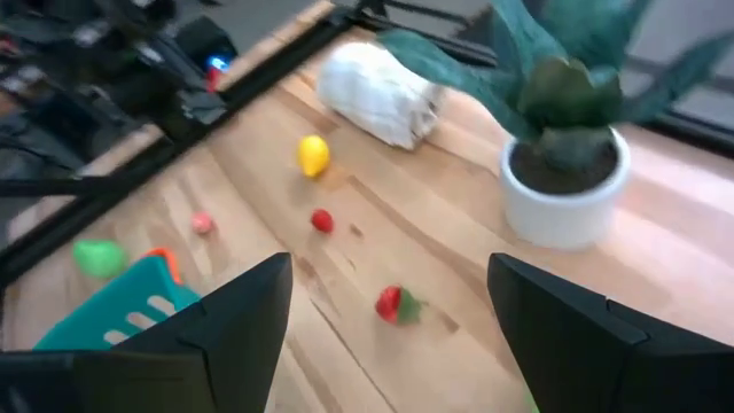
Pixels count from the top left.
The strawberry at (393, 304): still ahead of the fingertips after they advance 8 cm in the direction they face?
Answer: yes
